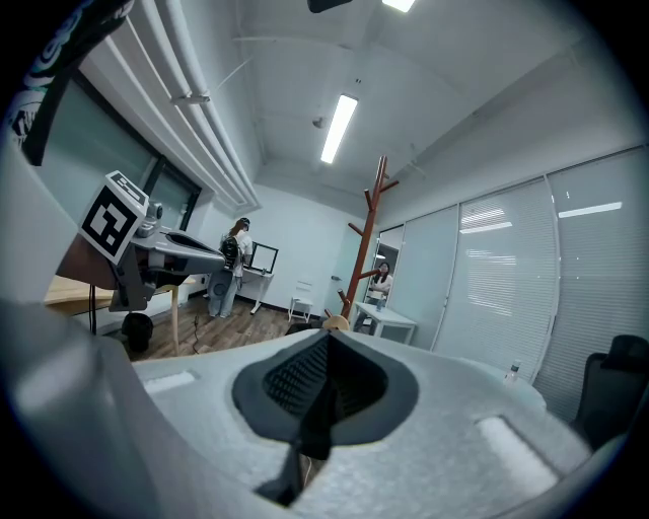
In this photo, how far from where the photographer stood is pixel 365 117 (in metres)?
1.76

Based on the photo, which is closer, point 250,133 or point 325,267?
point 250,133

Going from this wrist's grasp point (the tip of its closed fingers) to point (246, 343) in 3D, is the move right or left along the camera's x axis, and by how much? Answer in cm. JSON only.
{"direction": "left", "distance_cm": 99.1}

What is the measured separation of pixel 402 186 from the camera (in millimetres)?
2946

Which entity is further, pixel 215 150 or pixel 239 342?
pixel 239 342

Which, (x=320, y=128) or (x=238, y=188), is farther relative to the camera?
(x=238, y=188)

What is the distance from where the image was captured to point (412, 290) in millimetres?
2081

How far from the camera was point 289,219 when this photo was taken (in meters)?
3.20

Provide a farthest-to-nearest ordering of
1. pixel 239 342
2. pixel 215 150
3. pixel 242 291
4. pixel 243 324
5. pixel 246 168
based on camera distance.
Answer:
pixel 242 291
pixel 246 168
pixel 243 324
pixel 239 342
pixel 215 150

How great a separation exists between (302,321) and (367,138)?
3568mm

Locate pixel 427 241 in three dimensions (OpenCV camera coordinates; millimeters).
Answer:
(1497, -226, 2039)

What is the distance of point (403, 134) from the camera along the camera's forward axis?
1.84 metres

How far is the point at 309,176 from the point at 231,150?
2.25 metres

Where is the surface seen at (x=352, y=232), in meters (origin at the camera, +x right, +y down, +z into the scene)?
(0.589, -0.559, 3.468)

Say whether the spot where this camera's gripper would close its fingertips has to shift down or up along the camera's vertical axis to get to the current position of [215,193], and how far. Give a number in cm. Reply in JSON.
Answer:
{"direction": "up", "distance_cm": 107.4}

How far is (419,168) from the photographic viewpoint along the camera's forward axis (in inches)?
83.35

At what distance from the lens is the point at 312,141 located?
2.50 m

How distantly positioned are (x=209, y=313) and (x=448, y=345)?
3.18 metres

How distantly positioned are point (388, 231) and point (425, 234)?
4.142 ft

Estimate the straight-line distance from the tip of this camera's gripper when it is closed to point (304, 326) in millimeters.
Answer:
592

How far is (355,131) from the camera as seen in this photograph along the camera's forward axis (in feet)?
6.81

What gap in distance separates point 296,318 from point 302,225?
1970mm

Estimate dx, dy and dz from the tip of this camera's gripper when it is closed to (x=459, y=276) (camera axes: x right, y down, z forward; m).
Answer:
(1.511, 0.166, 1.301)

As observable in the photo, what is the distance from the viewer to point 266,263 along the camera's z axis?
261.9 cm

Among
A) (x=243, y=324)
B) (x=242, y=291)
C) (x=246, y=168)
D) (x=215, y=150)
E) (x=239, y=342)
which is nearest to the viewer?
(x=215, y=150)

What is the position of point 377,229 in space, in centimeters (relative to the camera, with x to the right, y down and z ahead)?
(123.7, -66.4, 358.5)

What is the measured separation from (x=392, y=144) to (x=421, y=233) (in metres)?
1.57
